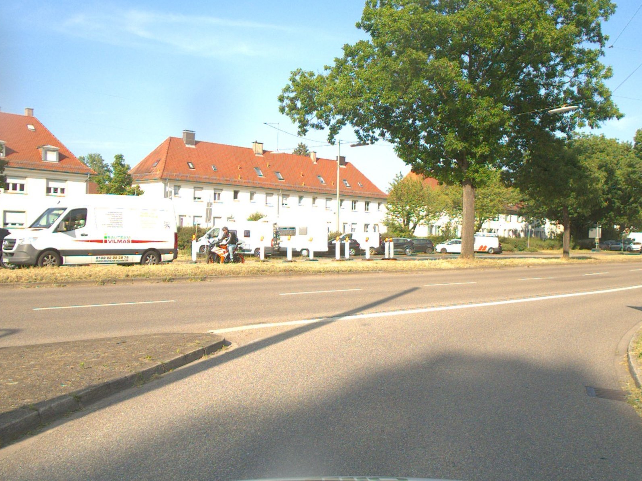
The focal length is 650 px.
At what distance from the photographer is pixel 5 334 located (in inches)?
367

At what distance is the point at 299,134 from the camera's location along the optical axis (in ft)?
108

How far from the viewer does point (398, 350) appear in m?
9.10

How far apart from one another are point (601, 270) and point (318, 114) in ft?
52.4

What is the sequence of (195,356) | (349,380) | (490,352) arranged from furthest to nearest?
(490,352) → (195,356) → (349,380)

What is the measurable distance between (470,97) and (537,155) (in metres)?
10.5

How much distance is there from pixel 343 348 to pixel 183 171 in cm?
6079

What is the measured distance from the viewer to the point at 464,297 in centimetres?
1715

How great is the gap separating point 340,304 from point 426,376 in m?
7.20

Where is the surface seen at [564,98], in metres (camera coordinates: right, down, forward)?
(11.59, -6.46, 30.75)

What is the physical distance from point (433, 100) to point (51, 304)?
19.5 metres

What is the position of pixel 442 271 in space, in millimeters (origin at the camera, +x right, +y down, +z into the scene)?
(5070, 1227, 27061)

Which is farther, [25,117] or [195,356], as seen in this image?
[25,117]

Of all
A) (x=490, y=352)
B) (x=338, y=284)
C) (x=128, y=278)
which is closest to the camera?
(x=490, y=352)

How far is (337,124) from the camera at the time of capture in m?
33.2

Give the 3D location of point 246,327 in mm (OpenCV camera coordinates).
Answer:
(-1203, 1336, 10467)

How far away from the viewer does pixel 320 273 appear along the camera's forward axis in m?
22.3

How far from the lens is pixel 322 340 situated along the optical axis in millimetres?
9582

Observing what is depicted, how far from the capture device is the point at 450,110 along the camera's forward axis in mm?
27619

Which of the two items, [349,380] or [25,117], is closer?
[349,380]

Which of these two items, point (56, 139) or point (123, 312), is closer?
point (123, 312)

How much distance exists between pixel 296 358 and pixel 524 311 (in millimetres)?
7965

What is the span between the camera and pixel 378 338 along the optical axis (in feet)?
32.8
